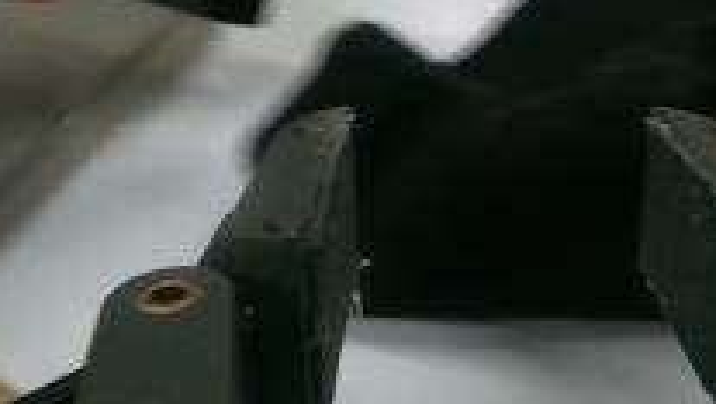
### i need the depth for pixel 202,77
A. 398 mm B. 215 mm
B.

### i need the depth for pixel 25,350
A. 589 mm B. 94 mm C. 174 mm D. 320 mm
C.

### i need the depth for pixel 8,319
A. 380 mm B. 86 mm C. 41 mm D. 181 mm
D.

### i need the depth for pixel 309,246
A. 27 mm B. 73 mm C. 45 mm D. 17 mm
B.

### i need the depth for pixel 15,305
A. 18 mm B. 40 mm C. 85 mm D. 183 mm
D.

